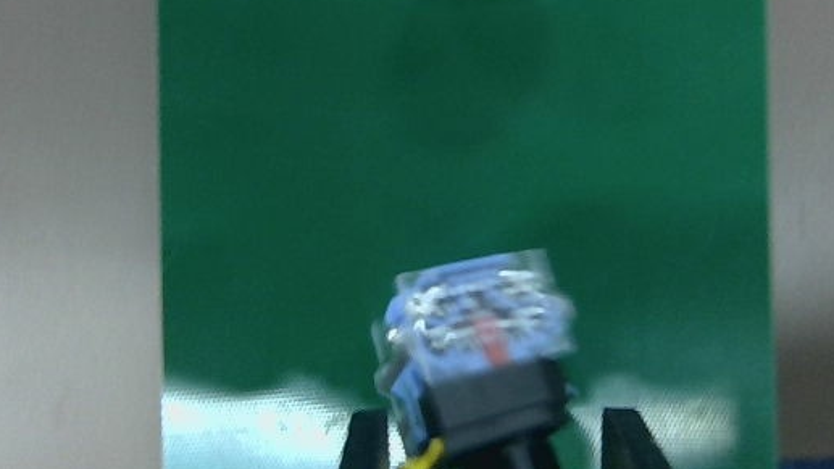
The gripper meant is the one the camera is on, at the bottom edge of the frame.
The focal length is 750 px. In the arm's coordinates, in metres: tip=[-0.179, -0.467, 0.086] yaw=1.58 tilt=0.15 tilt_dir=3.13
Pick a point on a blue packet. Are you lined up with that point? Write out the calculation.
Blue packet: pixel (478, 336)
Where the gripper would land: (493, 452)
Error right in the picture ≈ -0.003 m
Error up in the picture ≈ 0.027 m
Picture right, in the arm's axes = (cos(yaw), sin(yaw)) = (cos(1.58), sin(1.58)) = (-0.009, 1.000)
Picture up, in the arm's axes = (-sin(yaw), cos(yaw)) = (-1.000, -0.009)
Move = error right · picture right + error up · picture up = -0.003 · (-0.009, 1.000) + 0.027 · (-1.000, -0.009) = (-0.027, -0.003) m
Goal = tip + move = (-0.179, -0.467) + (-0.027, -0.003) = (-0.206, -0.470) m
Length of the move = √((-0.027)² + (-0.003)²) = 0.027 m
Lined up (within 0.02 m)? 0.027 ≥ 0.02, so no
